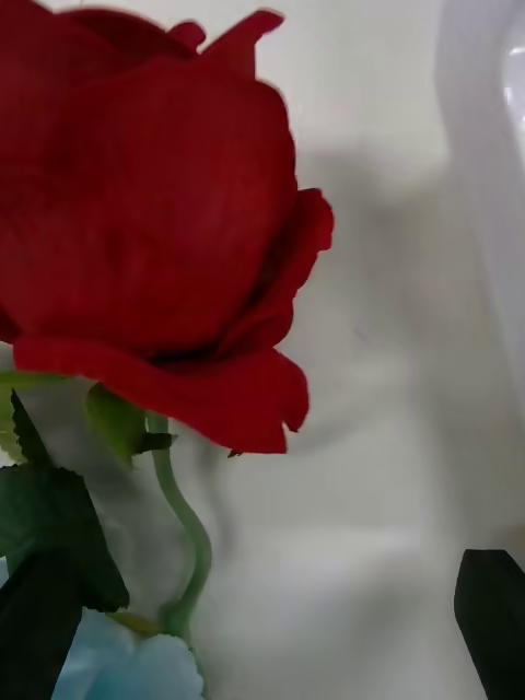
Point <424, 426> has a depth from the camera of 12.1 cm.
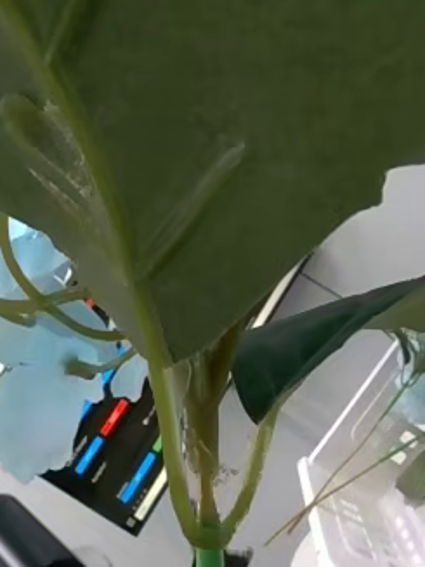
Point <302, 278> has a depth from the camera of 232.5 cm.
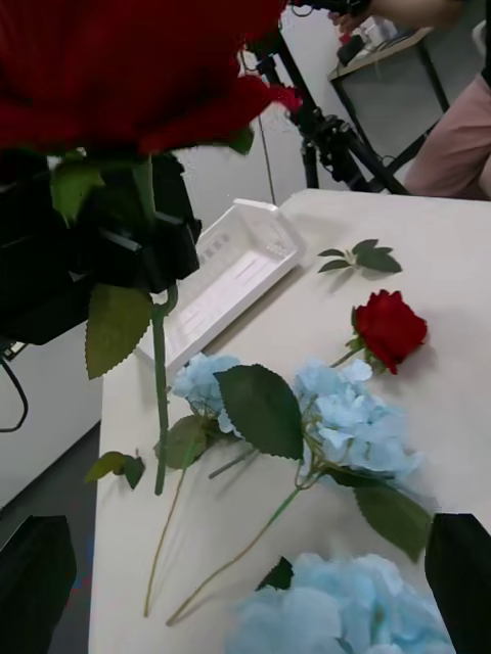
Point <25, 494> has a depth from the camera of 281.8 cm.
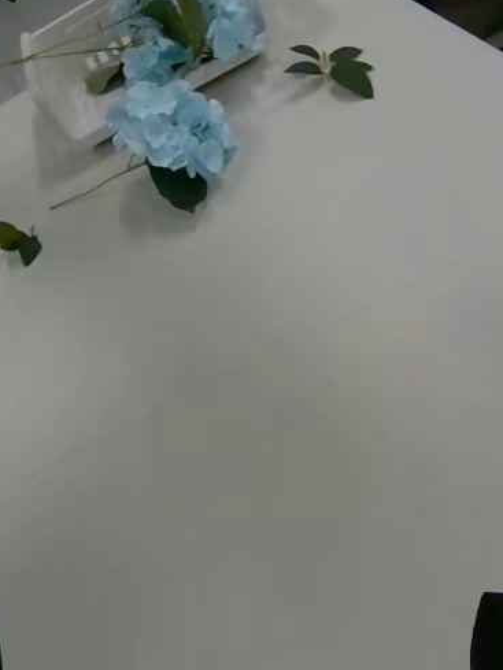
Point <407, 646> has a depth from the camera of 34.5 cm.
